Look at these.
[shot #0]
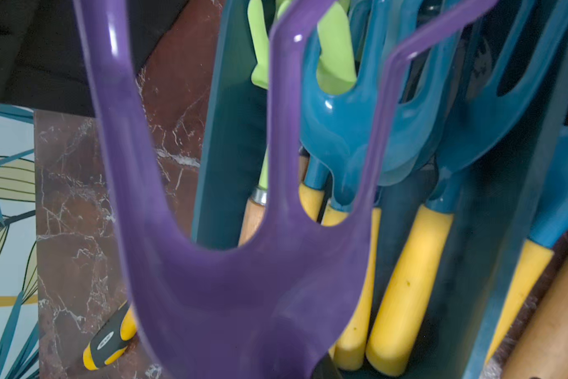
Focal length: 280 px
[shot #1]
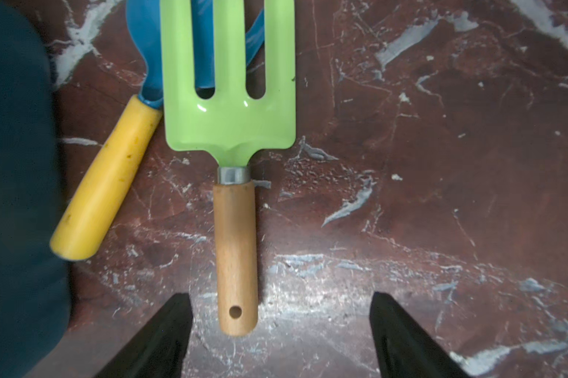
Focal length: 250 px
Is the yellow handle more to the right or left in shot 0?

Right

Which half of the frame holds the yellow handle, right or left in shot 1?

Left

